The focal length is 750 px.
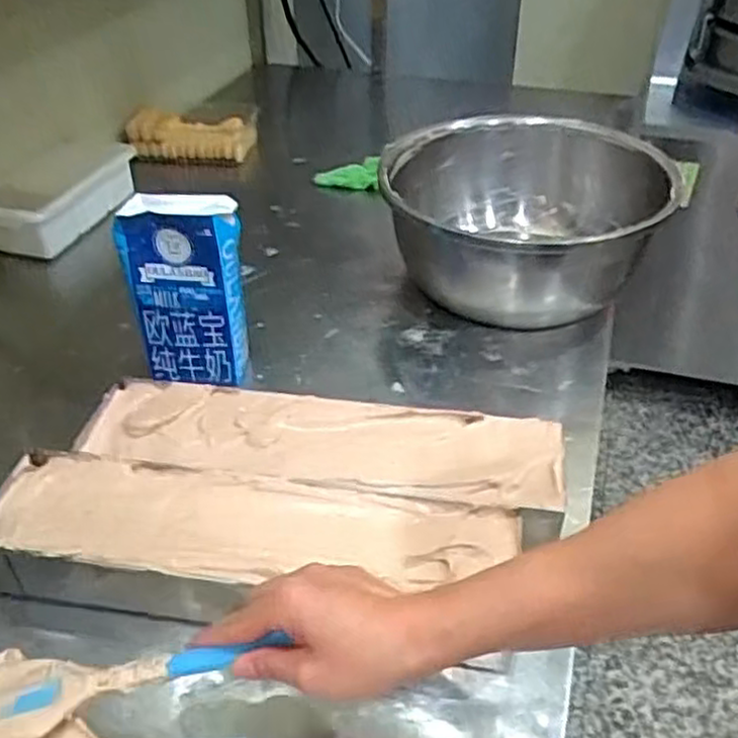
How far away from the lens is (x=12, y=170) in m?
1.066

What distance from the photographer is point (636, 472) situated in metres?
1.790

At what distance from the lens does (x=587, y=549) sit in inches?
15.01

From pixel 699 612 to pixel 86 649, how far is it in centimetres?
41.3

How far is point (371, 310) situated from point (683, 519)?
1.848 feet

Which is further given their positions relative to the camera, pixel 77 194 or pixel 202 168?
pixel 202 168

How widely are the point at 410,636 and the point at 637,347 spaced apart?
1.606 m

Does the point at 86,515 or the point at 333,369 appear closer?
the point at 86,515

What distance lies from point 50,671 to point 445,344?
1.698 ft

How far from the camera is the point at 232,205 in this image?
0.695 meters

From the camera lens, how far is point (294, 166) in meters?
1.251

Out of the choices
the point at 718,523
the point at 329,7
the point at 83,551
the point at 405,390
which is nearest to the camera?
the point at 718,523

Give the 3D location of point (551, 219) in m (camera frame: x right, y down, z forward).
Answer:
(0.243, -0.199, 0.995)

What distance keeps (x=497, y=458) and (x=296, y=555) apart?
187 mm

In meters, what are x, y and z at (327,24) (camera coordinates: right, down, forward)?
(-0.093, -0.763, 1.655)

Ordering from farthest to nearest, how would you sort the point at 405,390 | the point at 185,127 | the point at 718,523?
the point at 185,127 > the point at 405,390 > the point at 718,523

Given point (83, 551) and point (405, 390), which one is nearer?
point (83, 551)

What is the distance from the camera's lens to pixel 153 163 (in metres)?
1.214

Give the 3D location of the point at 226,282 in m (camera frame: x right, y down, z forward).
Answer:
(-0.135, -0.082, 0.711)

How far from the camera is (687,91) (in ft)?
5.114

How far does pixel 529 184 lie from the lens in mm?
1017

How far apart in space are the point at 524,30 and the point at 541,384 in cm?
141.2

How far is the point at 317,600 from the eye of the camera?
411 mm
